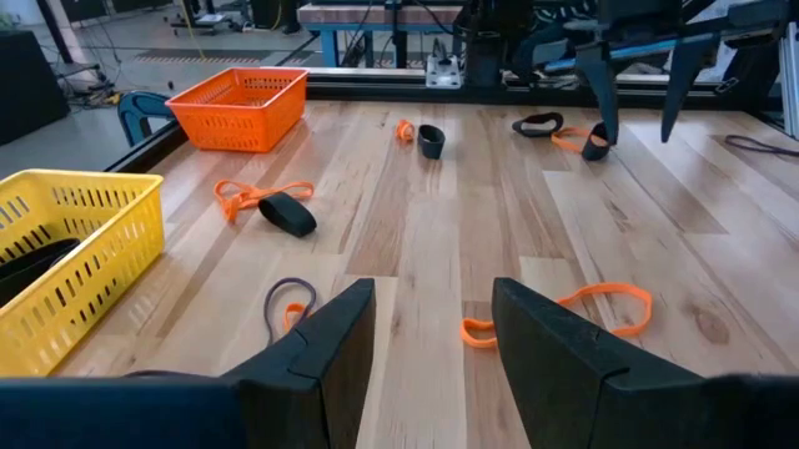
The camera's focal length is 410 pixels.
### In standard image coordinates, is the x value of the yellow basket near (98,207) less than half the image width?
yes

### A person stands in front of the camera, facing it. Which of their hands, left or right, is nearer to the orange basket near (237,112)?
right

